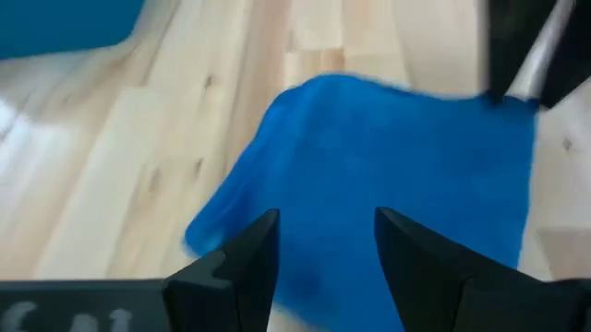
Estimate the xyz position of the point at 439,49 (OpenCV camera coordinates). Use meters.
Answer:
(0.103, -0.088, 0.217)

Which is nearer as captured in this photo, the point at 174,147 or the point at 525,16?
the point at 525,16

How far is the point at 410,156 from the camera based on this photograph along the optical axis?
0.17 m

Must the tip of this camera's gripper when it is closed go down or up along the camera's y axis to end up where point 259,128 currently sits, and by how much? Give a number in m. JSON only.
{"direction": "up", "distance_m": 0.045}

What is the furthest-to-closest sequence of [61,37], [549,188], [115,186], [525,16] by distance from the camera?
1. [61,37]
2. [115,186]
3. [549,188]
4. [525,16]

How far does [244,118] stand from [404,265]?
0.15m

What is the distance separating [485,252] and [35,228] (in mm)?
249

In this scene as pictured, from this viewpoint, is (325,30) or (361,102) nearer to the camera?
(361,102)

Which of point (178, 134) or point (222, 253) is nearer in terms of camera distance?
point (222, 253)

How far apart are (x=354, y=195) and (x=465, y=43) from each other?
0.504 feet

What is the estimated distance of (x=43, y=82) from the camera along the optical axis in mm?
255

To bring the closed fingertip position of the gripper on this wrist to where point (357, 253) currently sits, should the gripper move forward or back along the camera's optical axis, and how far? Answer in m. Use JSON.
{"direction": "forward", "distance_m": 0.031}

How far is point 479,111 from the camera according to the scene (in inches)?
6.82

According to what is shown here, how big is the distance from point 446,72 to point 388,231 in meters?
0.16

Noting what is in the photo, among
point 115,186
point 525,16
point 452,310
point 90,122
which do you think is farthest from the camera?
point 90,122

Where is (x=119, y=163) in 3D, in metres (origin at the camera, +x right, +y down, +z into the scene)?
(-0.119, -0.004, 0.198)

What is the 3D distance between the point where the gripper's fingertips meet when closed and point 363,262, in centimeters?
4.2

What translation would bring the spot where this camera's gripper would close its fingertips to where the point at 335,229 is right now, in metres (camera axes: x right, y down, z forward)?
(0.008, 0.010, 0.038)

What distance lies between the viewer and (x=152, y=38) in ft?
0.88

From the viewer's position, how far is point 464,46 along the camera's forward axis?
21.6 cm

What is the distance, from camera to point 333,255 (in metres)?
0.14

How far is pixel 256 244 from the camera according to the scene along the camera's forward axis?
0.07 metres

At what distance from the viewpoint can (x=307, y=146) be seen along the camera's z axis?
173 millimetres

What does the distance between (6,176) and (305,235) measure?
214 mm

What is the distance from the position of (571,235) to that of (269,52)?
0.22 meters

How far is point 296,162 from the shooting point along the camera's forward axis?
0.551ft

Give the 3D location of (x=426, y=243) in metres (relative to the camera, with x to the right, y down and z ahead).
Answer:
(0.032, 0.018, 0.074)
